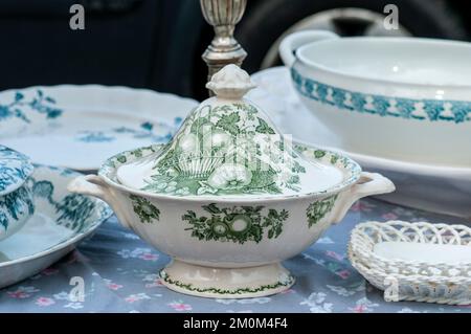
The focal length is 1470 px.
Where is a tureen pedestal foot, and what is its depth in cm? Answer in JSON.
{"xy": [226, 280], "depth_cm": 129.3}
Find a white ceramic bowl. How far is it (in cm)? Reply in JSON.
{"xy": [231, 226], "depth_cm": 125.1}
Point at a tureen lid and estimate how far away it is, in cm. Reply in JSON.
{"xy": [227, 153], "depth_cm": 129.3}
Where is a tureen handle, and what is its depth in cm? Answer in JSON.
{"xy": [299, 42], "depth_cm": 189.5}
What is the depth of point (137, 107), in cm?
193.3
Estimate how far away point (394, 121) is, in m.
1.540
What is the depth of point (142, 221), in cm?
127.6
